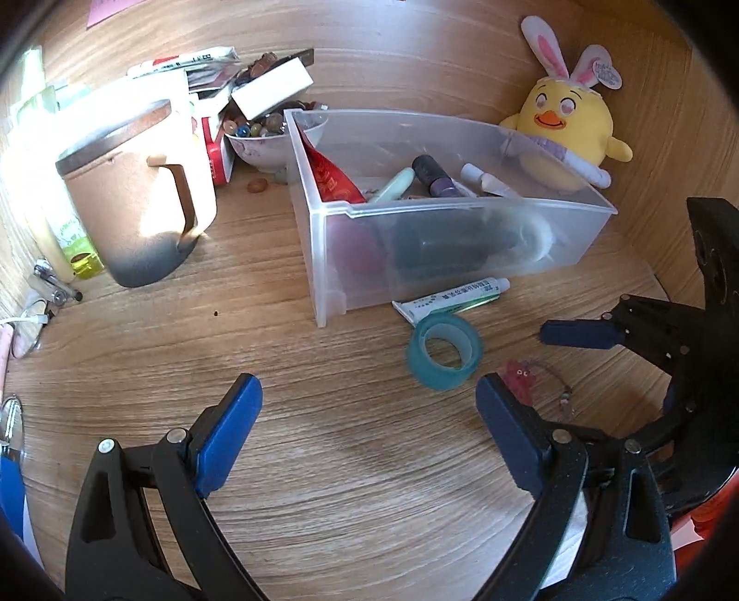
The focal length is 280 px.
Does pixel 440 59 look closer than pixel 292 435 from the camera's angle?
No

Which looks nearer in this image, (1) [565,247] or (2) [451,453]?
(2) [451,453]

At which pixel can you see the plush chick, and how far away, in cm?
(566, 134), 25.2 cm

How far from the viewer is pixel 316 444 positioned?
119mm

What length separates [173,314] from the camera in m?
0.153

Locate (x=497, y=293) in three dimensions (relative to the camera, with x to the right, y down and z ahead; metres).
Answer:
(0.084, -0.004, 0.174)

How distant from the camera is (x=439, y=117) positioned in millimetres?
229

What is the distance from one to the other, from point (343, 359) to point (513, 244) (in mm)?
128

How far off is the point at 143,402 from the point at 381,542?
0.143 meters

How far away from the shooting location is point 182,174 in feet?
0.417

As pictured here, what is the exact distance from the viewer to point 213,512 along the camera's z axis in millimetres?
88

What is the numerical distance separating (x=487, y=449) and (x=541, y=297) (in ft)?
0.427

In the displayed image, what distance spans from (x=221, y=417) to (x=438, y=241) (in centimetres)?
12.4

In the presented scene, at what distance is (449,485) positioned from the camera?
110 millimetres

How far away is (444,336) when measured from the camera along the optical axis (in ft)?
0.520

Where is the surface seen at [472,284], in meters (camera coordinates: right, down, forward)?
(0.067, -0.010, 0.176)

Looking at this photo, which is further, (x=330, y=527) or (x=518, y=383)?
(x=518, y=383)

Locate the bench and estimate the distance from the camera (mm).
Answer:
(351,463), 115 mm

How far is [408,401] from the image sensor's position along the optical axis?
13.8 cm
